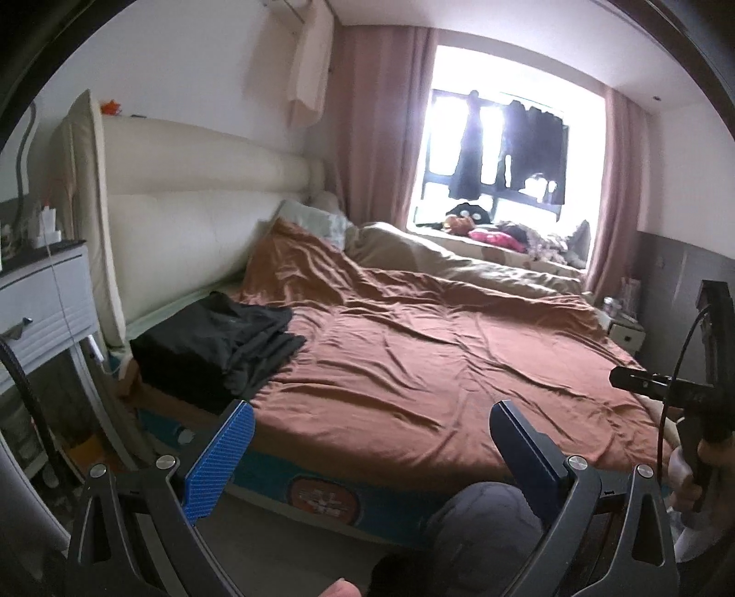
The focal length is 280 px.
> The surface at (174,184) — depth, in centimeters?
68.8 cm.
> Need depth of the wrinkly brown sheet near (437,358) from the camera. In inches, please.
28.4 in.
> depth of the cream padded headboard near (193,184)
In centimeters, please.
77.4 cm.
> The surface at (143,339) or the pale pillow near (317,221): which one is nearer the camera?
The surface at (143,339).
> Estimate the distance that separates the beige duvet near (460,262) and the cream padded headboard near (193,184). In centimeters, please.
131.3 cm.
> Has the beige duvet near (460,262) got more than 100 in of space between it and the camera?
No.
